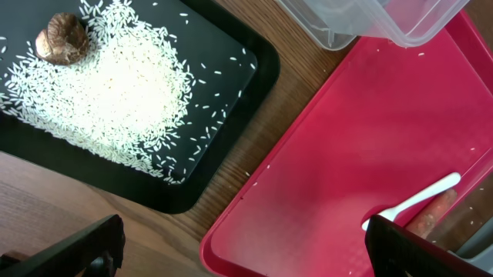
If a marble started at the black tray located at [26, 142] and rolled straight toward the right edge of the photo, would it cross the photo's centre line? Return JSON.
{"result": "yes"}
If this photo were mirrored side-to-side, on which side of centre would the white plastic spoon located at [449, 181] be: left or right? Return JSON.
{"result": "left"}
